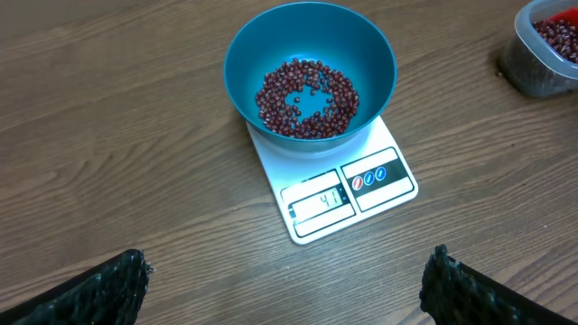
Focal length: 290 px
Question: Could you tell me how far to the left or right the white scale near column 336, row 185 is from the fingers? Measure in meters. No need to be exact. Tell me briefly.
Answer: Roughly 0.05 meters to the right for the white scale.

Question: Operator check: the blue bowl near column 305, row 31 left or right of TCP? Tell me briefly.
Answer: Right, I think.

Question: What's the approach distance from the fingertips to the blue bowl? Measure in meters. No need to be exact. Tell me briefly.
Answer: Something like 0.30 meters.

